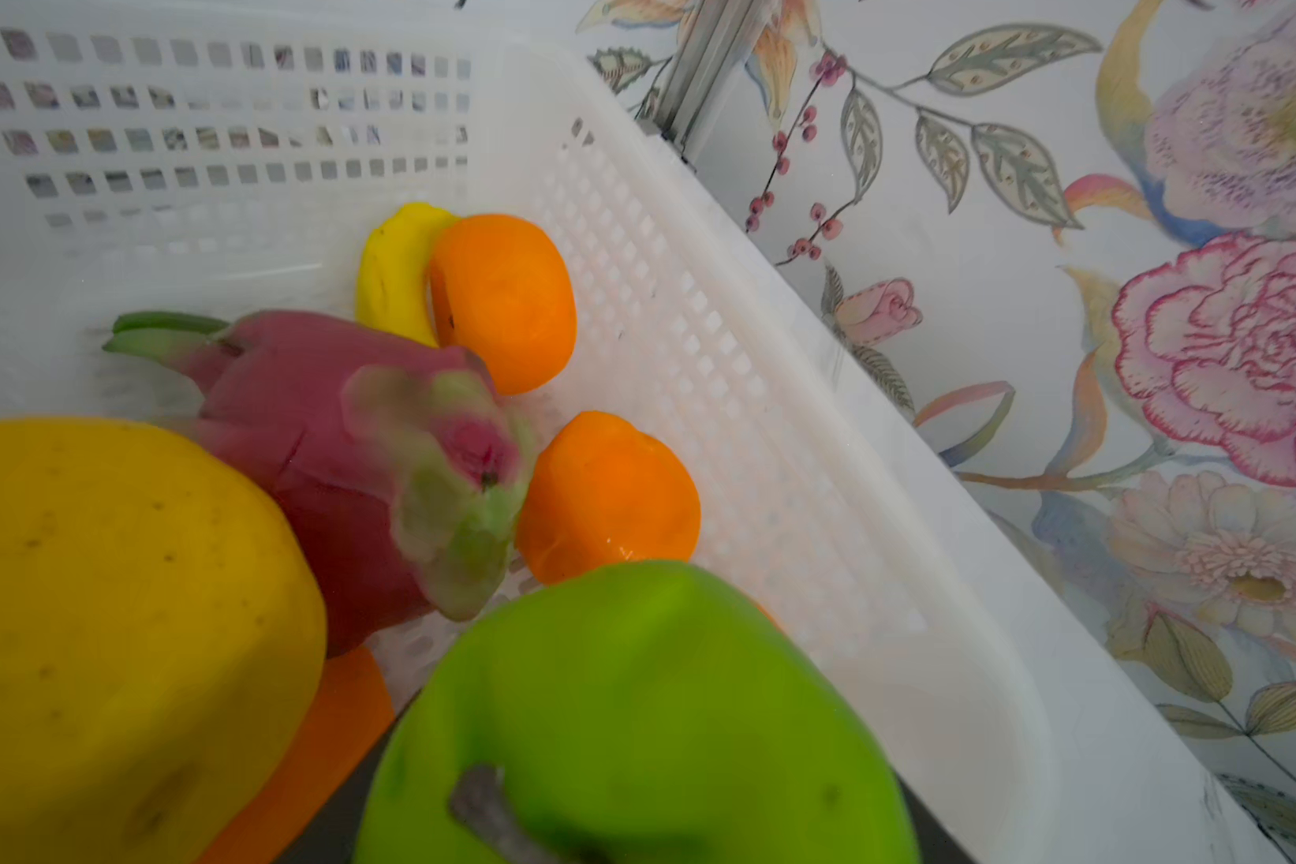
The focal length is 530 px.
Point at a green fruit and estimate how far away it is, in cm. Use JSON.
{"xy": [765, 807], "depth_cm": 5.5}
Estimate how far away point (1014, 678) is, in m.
0.166
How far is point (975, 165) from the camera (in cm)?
36.9
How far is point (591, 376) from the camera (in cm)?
27.6
